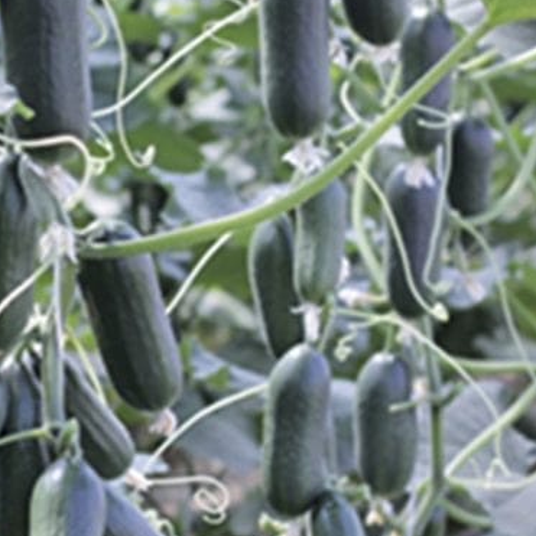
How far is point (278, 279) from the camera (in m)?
3.091
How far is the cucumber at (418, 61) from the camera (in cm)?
319.8
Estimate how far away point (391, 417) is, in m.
3.299
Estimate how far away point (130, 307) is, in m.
2.765
